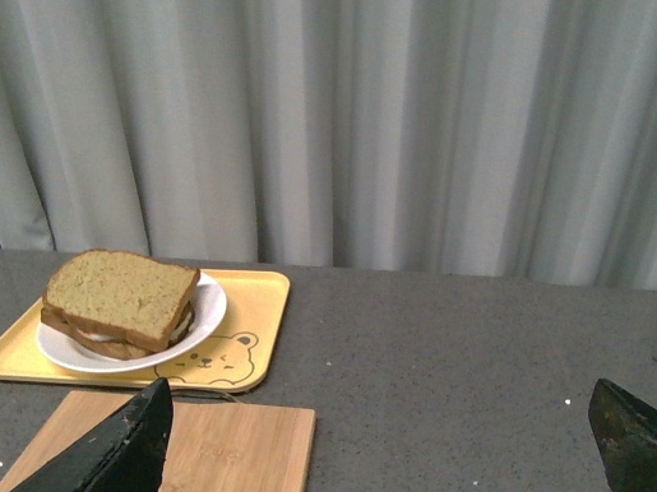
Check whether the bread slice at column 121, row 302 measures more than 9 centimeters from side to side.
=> Yes.
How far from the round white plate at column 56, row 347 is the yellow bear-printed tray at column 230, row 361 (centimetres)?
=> 17.8 centimeters.
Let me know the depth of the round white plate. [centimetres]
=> 52.2 centimeters.
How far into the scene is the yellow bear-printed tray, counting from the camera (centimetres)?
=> 54.9 centimeters.
